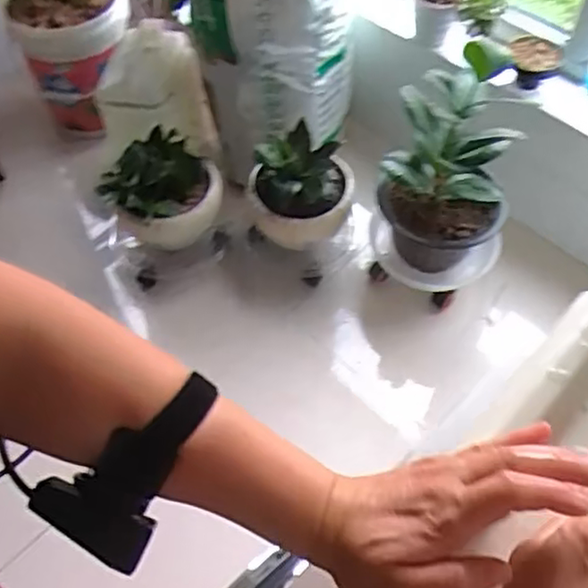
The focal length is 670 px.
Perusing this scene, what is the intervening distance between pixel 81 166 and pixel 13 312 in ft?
5.534

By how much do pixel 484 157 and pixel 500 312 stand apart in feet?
1.891

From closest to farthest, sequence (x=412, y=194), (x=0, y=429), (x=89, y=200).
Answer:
(x=0, y=429), (x=412, y=194), (x=89, y=200)

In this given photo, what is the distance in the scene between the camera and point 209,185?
1.502m

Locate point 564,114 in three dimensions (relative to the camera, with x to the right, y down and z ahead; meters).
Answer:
(0.591, -0.391, 1.425)

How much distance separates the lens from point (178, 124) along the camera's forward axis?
1.602m

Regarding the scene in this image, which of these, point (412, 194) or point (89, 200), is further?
point (89, 200)

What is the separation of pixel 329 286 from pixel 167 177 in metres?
0.463

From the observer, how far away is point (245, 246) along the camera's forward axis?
65.90 inches

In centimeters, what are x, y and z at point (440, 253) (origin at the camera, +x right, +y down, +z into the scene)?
(31.5, -8.8, 142.9)

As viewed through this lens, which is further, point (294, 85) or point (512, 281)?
point (512, 281)

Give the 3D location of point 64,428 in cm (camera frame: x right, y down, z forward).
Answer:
(-11.8, 6.9, 35.4)

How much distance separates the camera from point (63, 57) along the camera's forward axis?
162.6cm

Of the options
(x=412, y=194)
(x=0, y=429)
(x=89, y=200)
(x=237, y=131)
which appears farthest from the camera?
(x=89, y=200)

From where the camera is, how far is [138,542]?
386 millimetres

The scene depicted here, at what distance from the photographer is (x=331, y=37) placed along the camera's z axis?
143.0 cm

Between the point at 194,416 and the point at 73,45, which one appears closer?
the point at 194,416

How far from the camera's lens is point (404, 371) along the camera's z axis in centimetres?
187.6

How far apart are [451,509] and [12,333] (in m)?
0.241

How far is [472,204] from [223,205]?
1.940ft

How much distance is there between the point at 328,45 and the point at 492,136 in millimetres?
431

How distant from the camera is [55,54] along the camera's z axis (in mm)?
1625

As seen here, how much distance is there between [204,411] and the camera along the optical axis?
1.252ft
